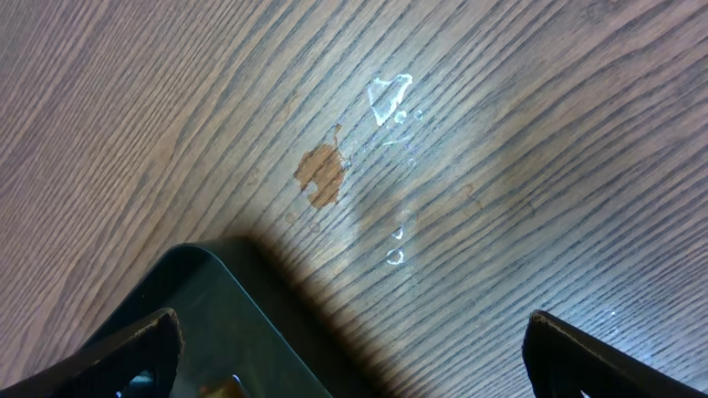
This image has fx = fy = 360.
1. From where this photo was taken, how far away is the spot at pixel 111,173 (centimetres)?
about 24.7cm
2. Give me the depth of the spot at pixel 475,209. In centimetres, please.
about 18.5cm
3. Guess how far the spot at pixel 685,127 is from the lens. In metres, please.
about 0.155m
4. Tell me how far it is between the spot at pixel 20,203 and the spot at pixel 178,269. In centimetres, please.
about 17.1cm
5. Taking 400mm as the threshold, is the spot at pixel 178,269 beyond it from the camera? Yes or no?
no
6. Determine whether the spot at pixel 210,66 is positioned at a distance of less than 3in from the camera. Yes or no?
no
